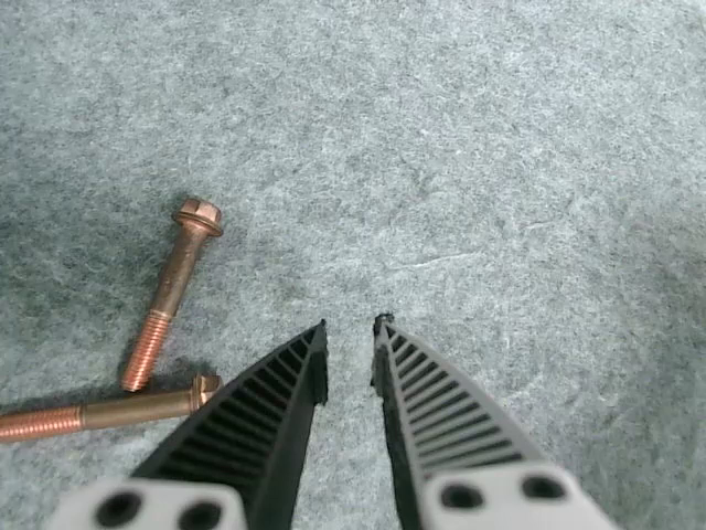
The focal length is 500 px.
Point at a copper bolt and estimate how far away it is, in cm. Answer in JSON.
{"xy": [200, 218], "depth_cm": 19.2}
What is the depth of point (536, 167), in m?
0.255
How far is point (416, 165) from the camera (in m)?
0.239
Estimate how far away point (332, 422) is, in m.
0.196
